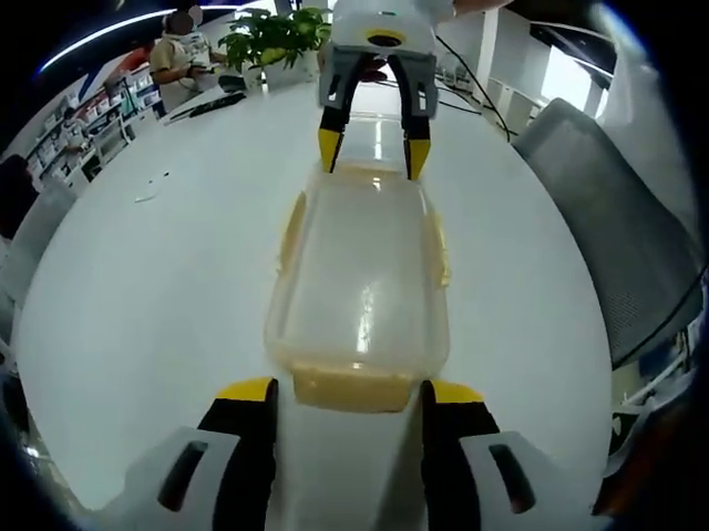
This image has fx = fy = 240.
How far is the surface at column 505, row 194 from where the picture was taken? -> 23 cm.
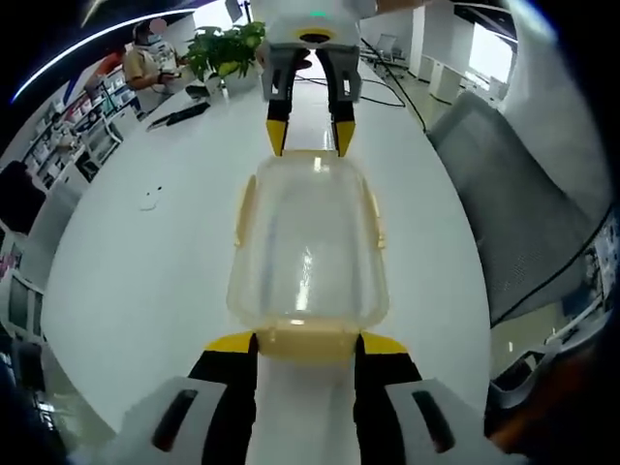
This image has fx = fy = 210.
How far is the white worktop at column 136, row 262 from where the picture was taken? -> 26 cm.
